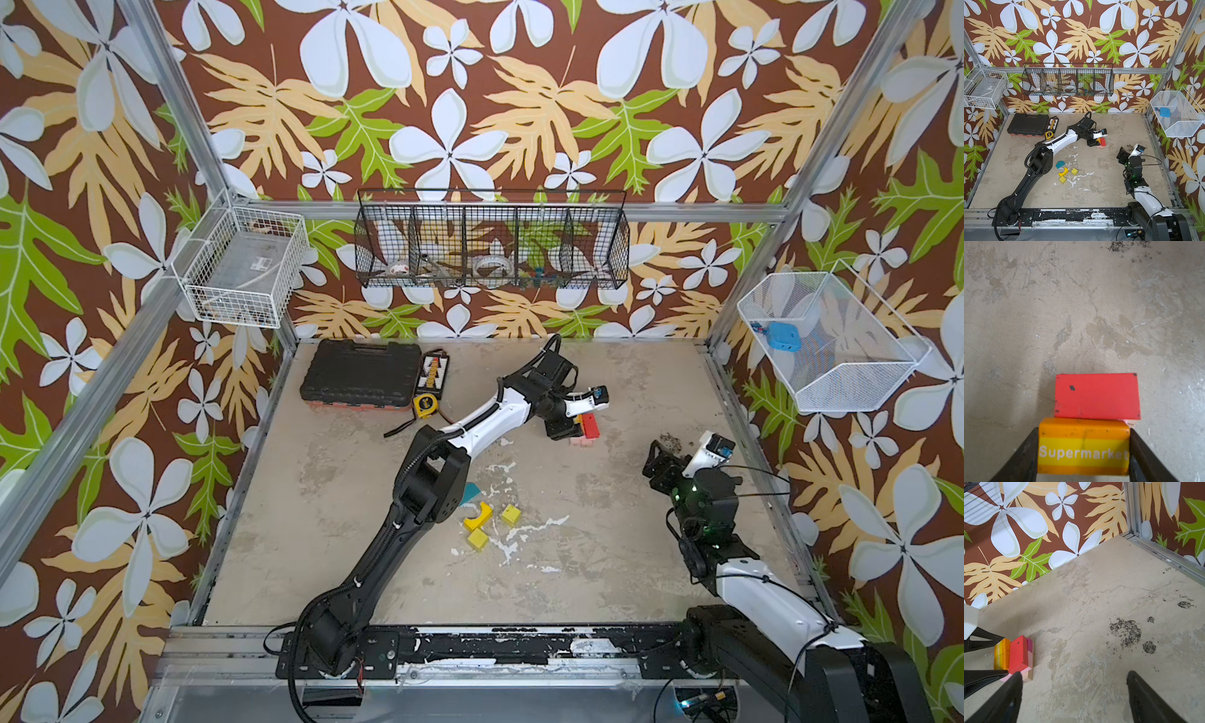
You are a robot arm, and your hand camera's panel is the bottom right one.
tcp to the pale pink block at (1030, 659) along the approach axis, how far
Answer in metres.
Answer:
0.120 m.
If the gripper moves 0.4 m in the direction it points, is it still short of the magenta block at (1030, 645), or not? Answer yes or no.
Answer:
no
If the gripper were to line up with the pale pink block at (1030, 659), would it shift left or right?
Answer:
Pretty sure it's left.
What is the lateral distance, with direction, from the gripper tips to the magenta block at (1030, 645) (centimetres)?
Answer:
My estimate is 8.6 cm left.
